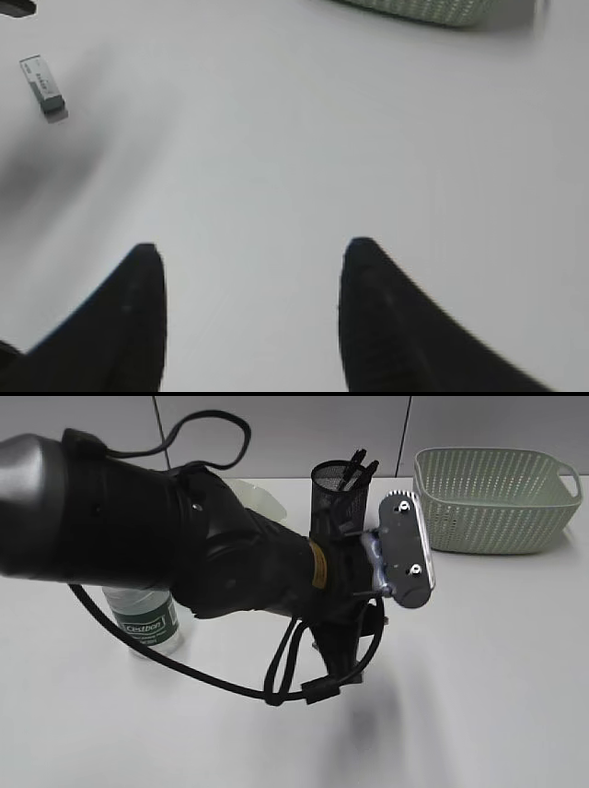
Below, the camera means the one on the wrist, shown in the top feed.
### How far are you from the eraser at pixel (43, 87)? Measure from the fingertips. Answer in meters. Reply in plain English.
The gap is 0.347 metres.

